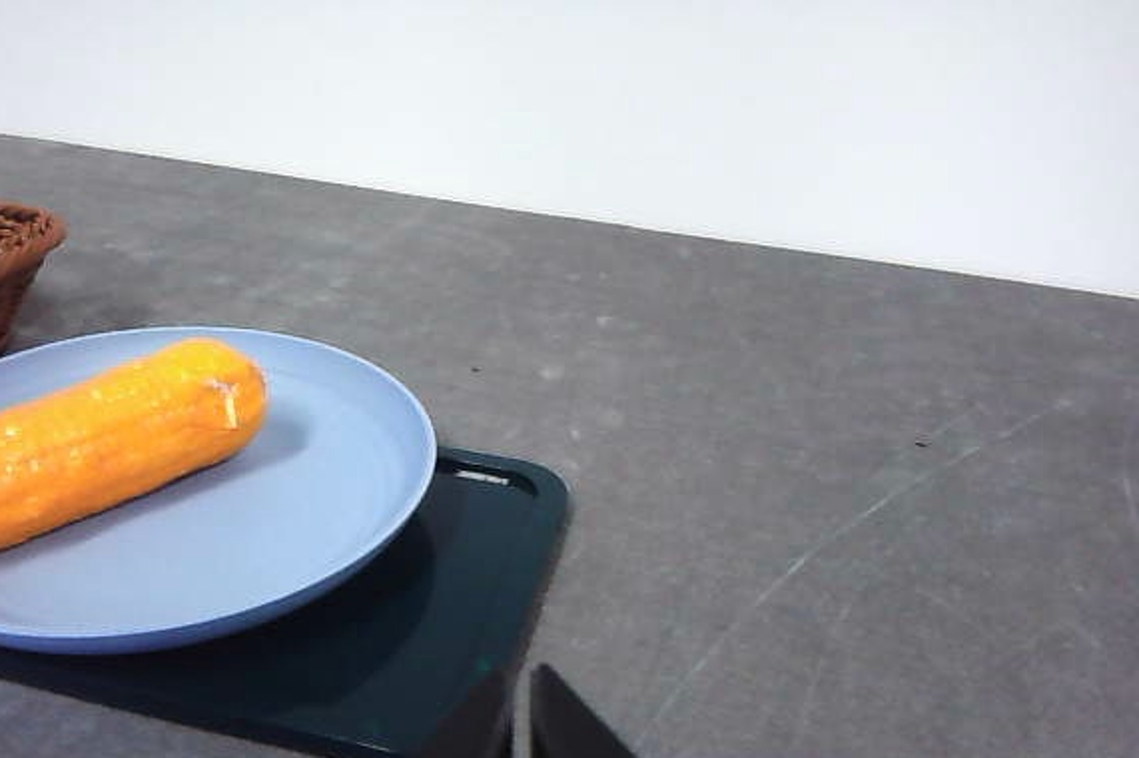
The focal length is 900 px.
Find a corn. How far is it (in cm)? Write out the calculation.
Location: (50, 459)
Opposite edges: (42, 398), (87, 515)
Size in the image = sqrt((87 - 42)^2 + (515 - 398)^2) = 125 px
Actual size: about 4.4 cm
Depth = focal length * actual size / size in the image = 900 * 4.4 / 125 = 31.7 cm
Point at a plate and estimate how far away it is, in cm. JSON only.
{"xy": [246, 539], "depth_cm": 32.4}
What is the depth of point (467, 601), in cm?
31.3
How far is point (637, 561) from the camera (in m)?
0.346
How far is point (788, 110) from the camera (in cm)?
63.8
